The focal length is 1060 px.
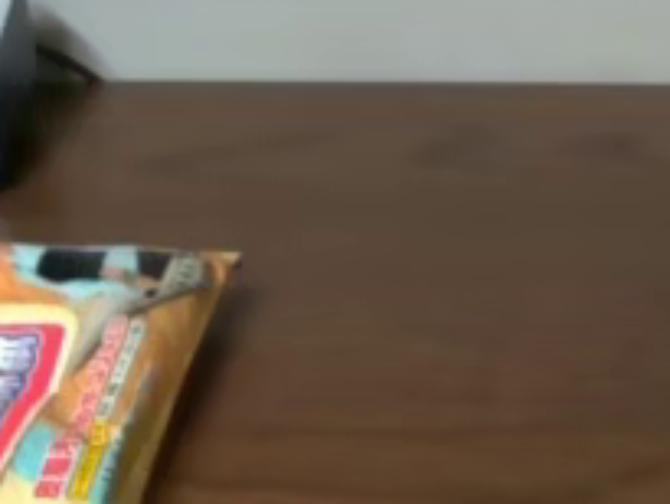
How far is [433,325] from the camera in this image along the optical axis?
404 mm

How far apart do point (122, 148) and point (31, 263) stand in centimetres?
18.9

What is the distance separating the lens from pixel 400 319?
409 millimetres

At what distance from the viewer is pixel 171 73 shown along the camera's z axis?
0.618 meters

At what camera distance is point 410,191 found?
49.4 centimetres

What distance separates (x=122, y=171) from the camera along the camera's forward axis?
52.7 centimetres

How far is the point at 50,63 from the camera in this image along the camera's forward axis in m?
0.621

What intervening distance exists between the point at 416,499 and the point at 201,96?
13.01 inches

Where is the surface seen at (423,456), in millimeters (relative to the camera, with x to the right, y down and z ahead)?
(29, 66, 343)

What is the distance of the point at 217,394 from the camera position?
37.6 centimetres

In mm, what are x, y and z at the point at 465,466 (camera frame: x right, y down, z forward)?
(42, 68, 338)

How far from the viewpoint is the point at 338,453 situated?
34.7 centimetres

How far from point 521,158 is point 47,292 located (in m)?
0.254

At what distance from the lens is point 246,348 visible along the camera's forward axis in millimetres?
398

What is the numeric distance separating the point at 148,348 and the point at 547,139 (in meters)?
0.274

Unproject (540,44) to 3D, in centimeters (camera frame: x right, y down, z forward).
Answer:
(11.6, -11.6, 58.7)

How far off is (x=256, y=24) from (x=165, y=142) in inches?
3.76

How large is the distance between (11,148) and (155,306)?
21.7 cm
